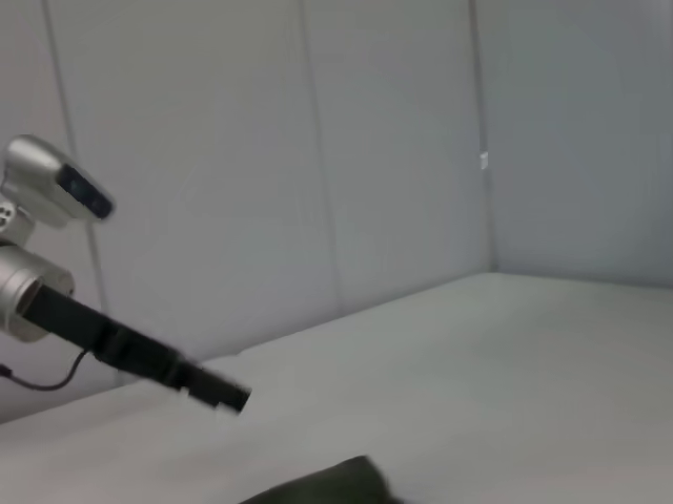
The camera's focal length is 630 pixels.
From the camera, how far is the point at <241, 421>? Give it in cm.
68.1 cm
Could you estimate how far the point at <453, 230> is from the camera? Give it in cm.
121.3 cm
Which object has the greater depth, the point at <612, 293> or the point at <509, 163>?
the point at <509, 163>
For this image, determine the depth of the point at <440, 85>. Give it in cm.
115.9 cm
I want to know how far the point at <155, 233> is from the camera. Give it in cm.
87.4 cm
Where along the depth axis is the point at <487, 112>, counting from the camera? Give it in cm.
120.8 cm
